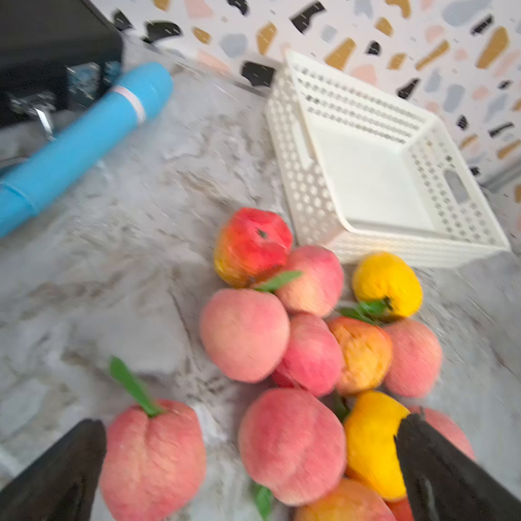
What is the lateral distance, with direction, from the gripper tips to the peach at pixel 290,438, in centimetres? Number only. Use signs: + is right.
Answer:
2.6
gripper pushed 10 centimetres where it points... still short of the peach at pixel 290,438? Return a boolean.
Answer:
false
